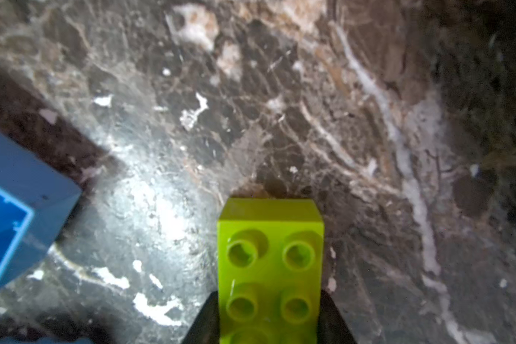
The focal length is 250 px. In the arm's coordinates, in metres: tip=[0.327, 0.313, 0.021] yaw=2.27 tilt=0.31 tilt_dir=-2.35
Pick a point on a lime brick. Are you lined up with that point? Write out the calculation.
Lime brick: at (270, 238)
Going straight down, the gripper lands at: (263, 303)
Error right in the image ≈ 0.002 m
Error up in the image ≈ 0.032 m
Image right, in the arm's axes = (cos(yaw), sin(yaw)) = (cos(2.27), sin(2.27)) = (-0.644, 0.765)
Image up, in the arm's axes = (-sin(yaw), cos(yaw)) = (-0.765, -0.644)
Move = error right × image right + error up × image up = 0.002 × (-0.644, 0.765) + 0.032 × (-0.765, -0.644) = (-0.026, -0.019) m
Goal = tip + move = (0.327, 0.313) + (-0.026, -0.019) = (0.301, 0.294) m
Length of the move = √((-0.026)² + (-0.019)²) = 0.032 m
Lined up (within 0.02 m)? 0.032 ≥ 0.02, so no
